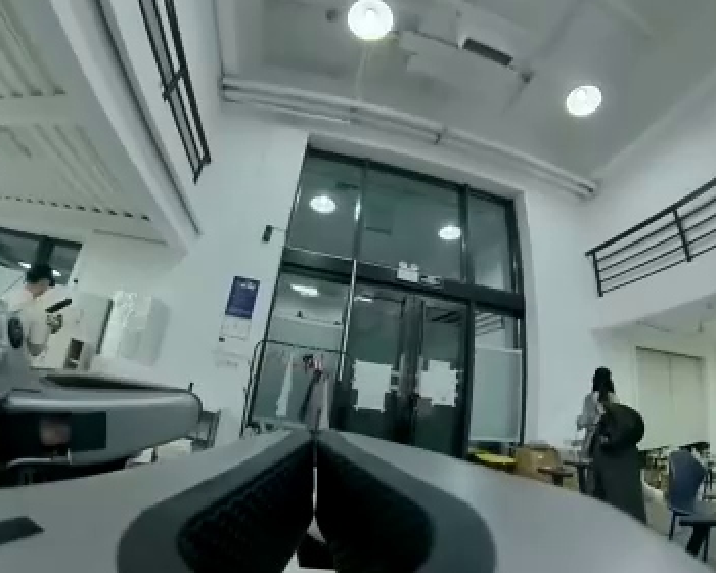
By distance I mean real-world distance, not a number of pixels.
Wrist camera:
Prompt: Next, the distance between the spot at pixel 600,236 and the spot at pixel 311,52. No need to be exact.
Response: 5.1 m

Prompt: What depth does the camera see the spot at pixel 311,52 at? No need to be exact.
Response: 3.9 m

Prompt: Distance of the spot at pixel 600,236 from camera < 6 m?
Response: yes

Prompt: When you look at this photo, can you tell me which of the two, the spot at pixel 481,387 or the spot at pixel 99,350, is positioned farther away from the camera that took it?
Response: the spot at pixel 481,387

